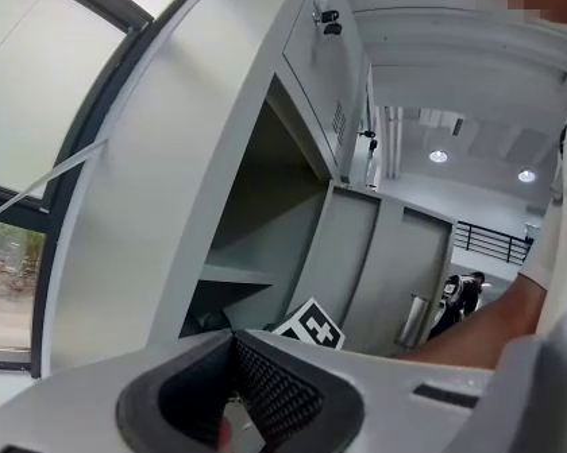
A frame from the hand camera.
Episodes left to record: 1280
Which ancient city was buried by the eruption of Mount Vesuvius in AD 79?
Pompeii was buried by that eruption, along with nearby towns such as Herculaneum.
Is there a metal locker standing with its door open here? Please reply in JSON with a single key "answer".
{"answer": "yes"}
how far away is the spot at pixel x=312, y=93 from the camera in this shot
0.257 metres
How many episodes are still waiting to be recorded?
There are 1280 episodes left to record.
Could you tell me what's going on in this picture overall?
A gripper with dark, textured fingers is in front of a pale metal locker inside a bright, white-walled room. Someone's arm reaches in from the right, and another person is visible farther back. Tall dark-framed windows are on the left.
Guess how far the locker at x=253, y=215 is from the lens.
0.466 metres
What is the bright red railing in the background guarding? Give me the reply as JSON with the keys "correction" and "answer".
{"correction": "The railing is black, not red.", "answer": "It seems to run along a raised level at the back of the room."}
